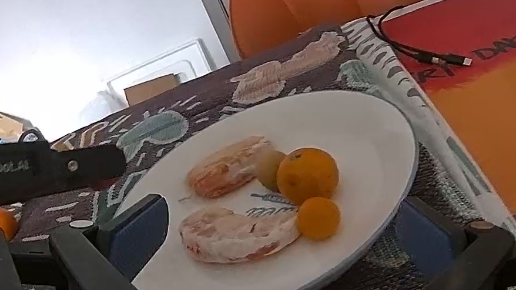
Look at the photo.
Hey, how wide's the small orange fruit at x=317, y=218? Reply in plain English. Side to side, the width of the small orange fruit at x=317, y=218 is about 0.9 inches.
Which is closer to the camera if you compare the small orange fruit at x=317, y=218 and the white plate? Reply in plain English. Between the small orange fruit at x=317, y=218 and the white plate, the lens is nearest to the small orange fruit.
